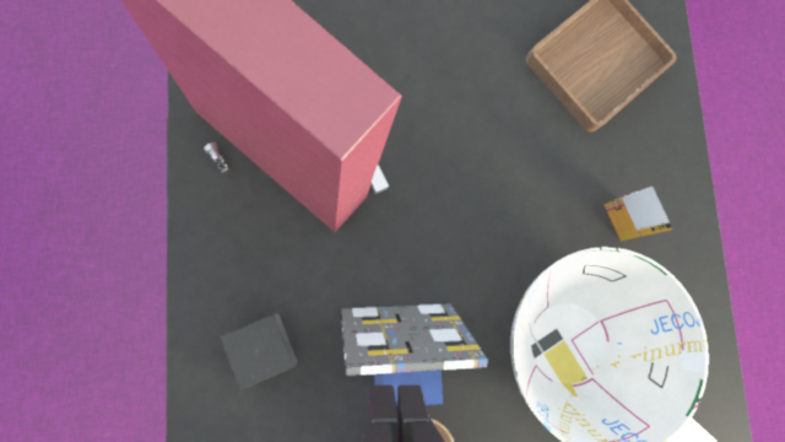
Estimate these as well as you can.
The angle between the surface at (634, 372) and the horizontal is 55 deg.
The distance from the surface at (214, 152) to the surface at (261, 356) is 19 centimetres.
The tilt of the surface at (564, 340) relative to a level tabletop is 0 deg.
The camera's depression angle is 79 deg.
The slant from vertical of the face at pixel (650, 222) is 0 deg.
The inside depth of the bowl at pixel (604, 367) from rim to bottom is 8 centimetres.
